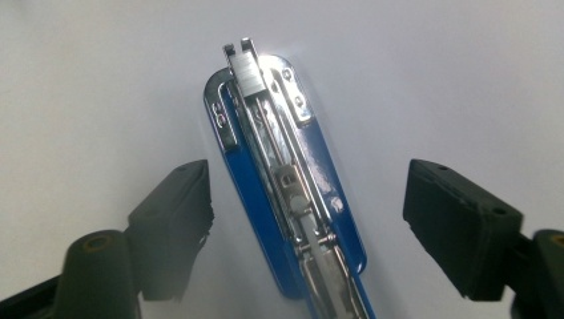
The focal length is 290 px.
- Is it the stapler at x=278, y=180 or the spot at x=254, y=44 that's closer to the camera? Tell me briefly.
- Going with the stapler at x=278, y=180.
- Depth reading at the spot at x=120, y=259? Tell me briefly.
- 5.6 cm, roughly.
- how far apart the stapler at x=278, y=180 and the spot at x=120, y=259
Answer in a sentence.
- The distance is about 8.6 cm.
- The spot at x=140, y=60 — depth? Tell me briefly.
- 18.7 cm.
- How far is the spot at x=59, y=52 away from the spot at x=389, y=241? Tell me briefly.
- approx 23.8 cm
